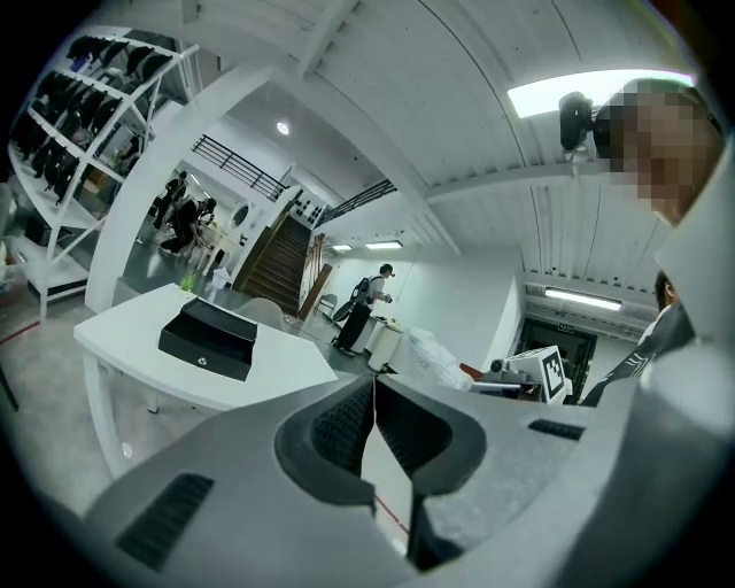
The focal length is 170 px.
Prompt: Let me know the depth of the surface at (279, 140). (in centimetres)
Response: 492.7

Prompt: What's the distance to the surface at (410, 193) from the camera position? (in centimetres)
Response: 197.8

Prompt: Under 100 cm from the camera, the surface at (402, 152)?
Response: no

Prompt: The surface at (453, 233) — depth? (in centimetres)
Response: 249.8

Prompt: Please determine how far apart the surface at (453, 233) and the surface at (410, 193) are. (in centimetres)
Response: 100.8

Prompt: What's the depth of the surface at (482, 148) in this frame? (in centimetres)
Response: 117.5

